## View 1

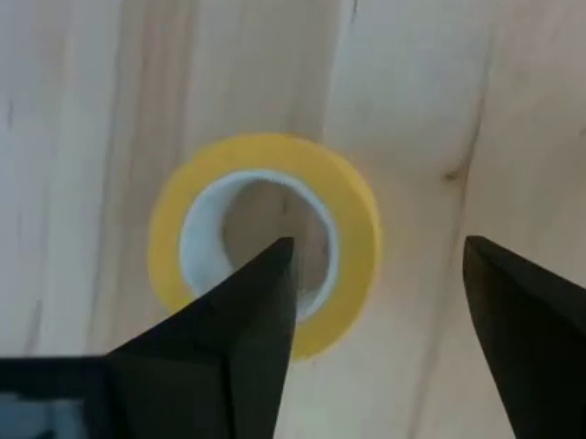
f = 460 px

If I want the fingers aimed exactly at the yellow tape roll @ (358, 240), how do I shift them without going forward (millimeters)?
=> Left 8 mm, then up 1 mm.
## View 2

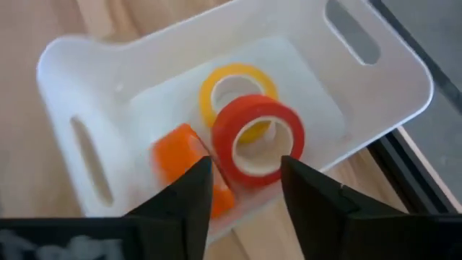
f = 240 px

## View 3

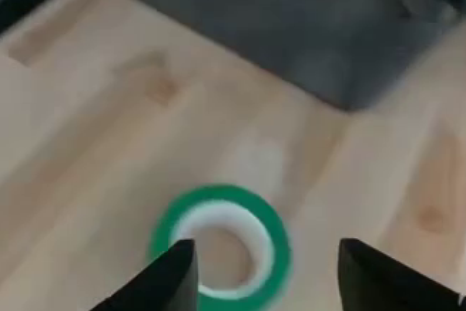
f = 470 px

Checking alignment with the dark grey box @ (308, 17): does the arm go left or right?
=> Right.
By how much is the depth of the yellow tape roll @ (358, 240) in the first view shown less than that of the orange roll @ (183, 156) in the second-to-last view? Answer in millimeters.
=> 32 mm.
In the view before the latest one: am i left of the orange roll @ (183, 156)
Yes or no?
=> No.
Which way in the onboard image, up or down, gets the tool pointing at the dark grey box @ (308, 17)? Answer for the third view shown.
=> Up.
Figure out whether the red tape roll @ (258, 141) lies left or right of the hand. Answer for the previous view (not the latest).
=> Right.
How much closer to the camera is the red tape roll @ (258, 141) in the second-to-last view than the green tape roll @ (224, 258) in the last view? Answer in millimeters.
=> 41 mm.
